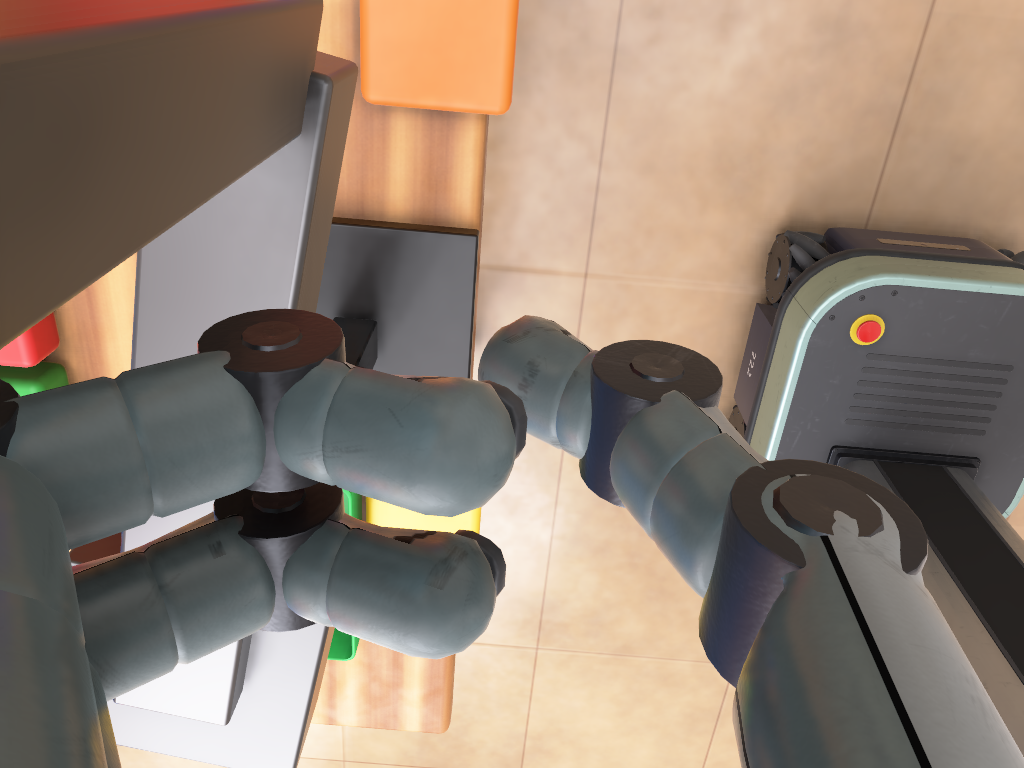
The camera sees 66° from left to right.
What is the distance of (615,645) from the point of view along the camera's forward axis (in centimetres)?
176.7

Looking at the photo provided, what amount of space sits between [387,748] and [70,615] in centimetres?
211.7

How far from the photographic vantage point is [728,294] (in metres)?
1.361

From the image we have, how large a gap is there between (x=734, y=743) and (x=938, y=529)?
1.095m

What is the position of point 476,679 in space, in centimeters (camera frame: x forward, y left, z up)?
(183.3, 8.3, -69.2)

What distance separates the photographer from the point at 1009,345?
1119 millimetres

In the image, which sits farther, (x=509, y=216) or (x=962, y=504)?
(x=509, y=216)

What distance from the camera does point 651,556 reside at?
1.642 m

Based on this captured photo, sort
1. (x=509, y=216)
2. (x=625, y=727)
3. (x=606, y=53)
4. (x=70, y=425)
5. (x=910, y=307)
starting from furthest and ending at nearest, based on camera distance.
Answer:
(x=625, y=727)
(x=509, y=216)
(x=606, y=53)
(x=910, y=307)
(x=70, y=425)

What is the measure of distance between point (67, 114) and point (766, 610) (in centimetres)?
8.6

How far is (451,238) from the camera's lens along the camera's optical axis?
506mm

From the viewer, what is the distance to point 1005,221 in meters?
1.285

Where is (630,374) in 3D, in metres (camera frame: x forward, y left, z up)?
(0.108, -0.016, 0.001)

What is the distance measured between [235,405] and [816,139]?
4.321ft

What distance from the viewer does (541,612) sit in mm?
1727

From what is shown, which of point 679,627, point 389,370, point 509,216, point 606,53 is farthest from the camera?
point 679,627

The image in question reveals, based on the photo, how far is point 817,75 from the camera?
1.189m

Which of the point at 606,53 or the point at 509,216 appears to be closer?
the point at 606,53

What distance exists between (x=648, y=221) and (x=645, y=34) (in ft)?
0.940

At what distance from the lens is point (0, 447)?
0.070m

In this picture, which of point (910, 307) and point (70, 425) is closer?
point (70, 425)

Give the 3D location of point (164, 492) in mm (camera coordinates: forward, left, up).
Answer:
(80, 35, -11)

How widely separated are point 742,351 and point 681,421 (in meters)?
1.373
